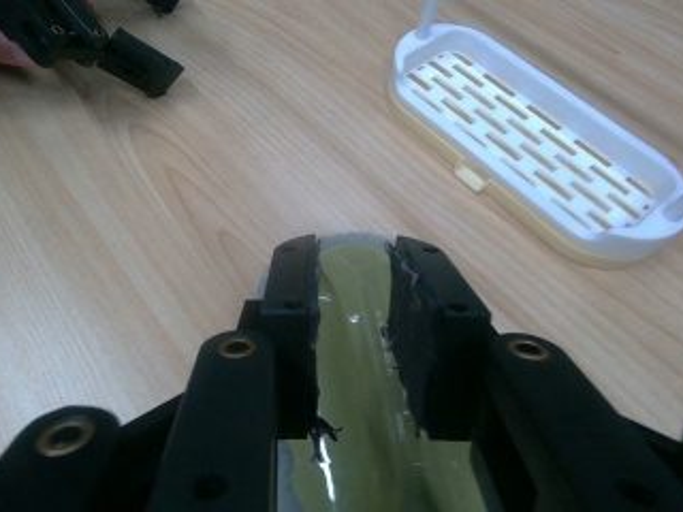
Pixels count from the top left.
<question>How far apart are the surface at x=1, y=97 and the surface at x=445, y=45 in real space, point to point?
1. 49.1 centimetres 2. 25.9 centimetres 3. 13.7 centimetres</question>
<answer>2</answer>
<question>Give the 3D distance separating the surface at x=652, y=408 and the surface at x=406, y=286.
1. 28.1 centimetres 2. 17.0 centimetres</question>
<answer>2</answer>
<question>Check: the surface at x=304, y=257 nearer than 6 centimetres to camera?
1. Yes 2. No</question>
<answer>2</answer>
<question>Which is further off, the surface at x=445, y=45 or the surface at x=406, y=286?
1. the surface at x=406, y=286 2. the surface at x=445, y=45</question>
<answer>2</answer>
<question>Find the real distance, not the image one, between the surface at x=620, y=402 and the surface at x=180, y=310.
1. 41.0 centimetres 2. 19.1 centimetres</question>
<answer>2</answer>
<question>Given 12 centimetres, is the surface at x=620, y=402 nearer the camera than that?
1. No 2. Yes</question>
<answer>1</answer>
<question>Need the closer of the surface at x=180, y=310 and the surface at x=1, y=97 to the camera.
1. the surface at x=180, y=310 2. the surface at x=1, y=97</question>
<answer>1</answer>
